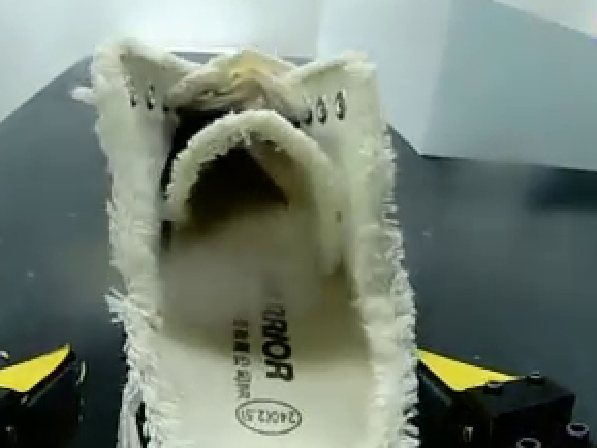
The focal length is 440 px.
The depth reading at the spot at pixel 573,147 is 38.3cm.
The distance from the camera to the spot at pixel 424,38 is 33.5cm.
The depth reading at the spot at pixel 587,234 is 27.9cm.
